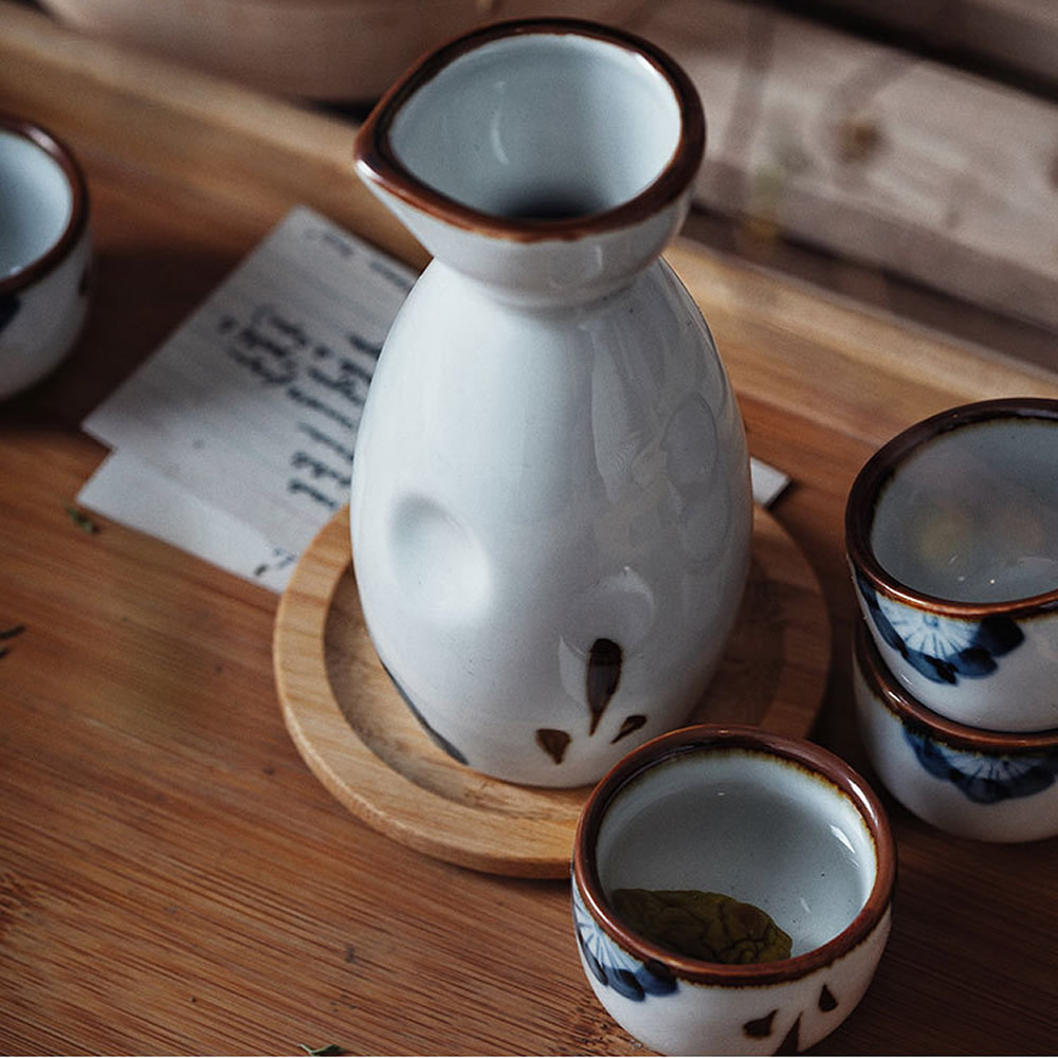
Input: Guess how far the round wooden coaster is from the lens. Roughly is fine.
Output: Roughly 42 cm.
Input: What's the distance from my viewpoint to the white ceramic sake bottle? Roughly is fine.
Output: Depth: 37 cm.
Input: Estimate the distance between the camera and the paper note at pixel (258,407). Roughly is fine.
Output: Roughly 51 cm.
Input: Could you work out the distance between the paper note at pixel (258,407) and the white ceramic sake bottle at pixel (546,411)? Roughly is fine.
Output: Roughly 15 cm in a straight line.
Input: How much farther into the scene does the spot at pixel (306,15) lie than the spot at pixel (568,305)? Roughly is fine.
Output: Just about 19 cm.
